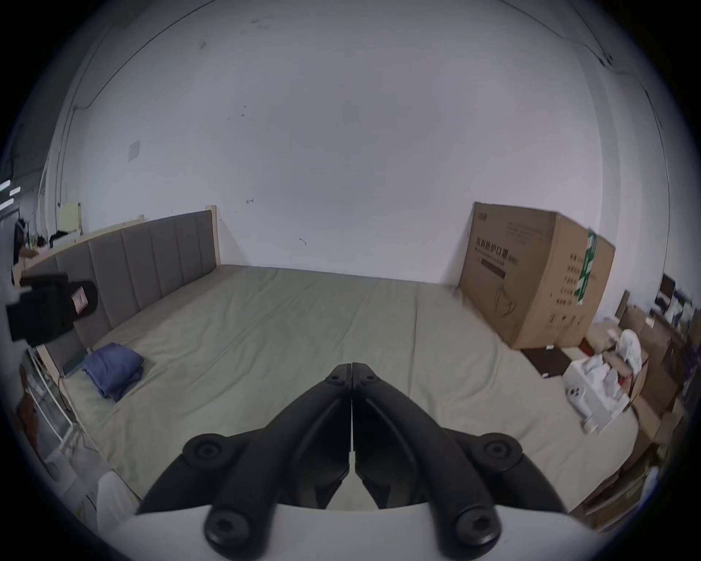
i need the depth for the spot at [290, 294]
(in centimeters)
The depth is 86.7 cm.

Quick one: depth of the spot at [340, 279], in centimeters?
Maybe 108.1 cm.

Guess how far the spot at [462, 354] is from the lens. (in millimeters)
About 560 mm from the camera.

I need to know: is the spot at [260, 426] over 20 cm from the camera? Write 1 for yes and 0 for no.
1

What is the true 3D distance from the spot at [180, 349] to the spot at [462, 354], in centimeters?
The distance is about 85.9 cm.

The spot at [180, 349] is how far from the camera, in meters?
That's 0.456 m.

